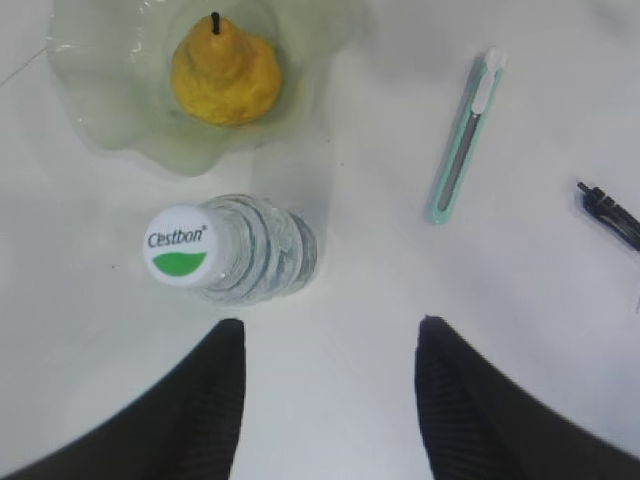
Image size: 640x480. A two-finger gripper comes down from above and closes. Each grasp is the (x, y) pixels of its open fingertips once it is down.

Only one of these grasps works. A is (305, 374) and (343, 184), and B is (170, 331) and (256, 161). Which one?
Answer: B

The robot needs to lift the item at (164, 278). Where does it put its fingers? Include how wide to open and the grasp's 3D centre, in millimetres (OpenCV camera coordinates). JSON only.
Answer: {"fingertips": [[214, 316], [232, 179]], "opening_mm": 61, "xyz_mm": [-43, 10, 216]}

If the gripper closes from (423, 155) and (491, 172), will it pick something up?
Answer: Yes

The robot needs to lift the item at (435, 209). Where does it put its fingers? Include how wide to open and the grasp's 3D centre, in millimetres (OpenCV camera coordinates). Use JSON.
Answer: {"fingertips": [[428, 110], [511, 142]], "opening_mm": 61, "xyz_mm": [105, -68, 348]}

